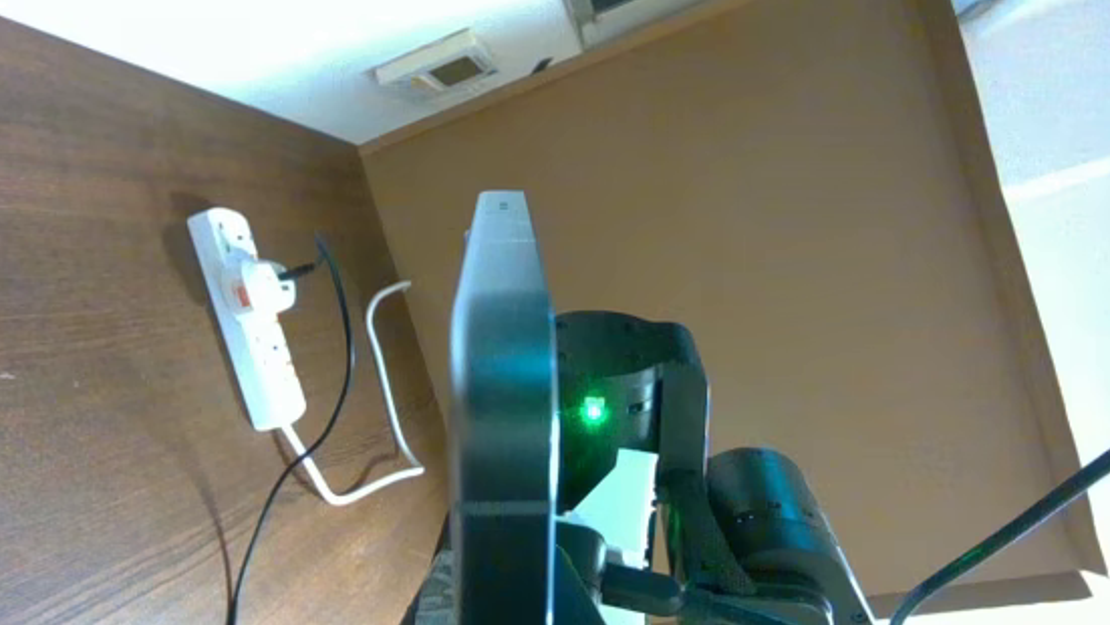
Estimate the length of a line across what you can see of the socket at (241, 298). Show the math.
Real size ≈ 20.3 cm
Edges: (212, 208), (281, 423)
Apparent size = sqrt((281 - 212)^2 + (423 - 208)^2) = 226 px
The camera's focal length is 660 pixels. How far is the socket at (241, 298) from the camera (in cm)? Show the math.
Depth = focal length * real size / apparent size = 660 * 20.3 / 226 = 59.3 cm
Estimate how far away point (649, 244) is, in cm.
91.7
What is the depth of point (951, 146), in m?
0.812
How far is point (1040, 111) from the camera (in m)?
0.944
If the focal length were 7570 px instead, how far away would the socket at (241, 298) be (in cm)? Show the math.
Depth = focal length * real size / apparent size = 7570 * 20.3 / 226 = 680.0 cm
